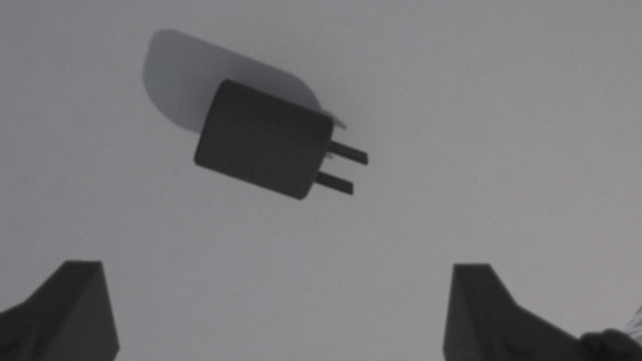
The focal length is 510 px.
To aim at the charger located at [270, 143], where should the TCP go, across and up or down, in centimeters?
left 0.9 cm; up 0.5 cm
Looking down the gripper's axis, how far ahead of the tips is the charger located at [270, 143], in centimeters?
6.3 cm
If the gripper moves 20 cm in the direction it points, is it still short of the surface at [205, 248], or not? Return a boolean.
false
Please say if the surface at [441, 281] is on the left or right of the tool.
right
